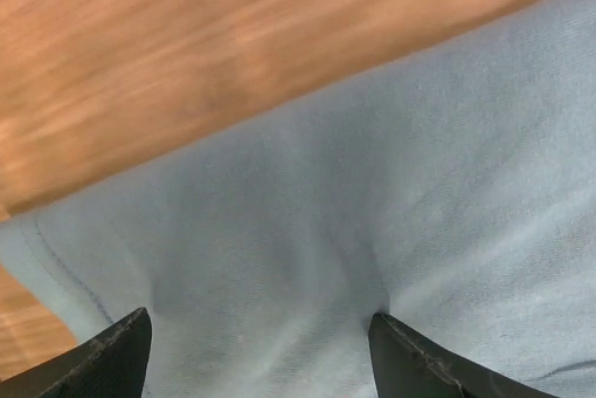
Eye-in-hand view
Input: Tell me the sideways distance I'd have to cover to line up with the cloth at x=285, y=307. Answer in cm.
Output: right: 0.7 cm
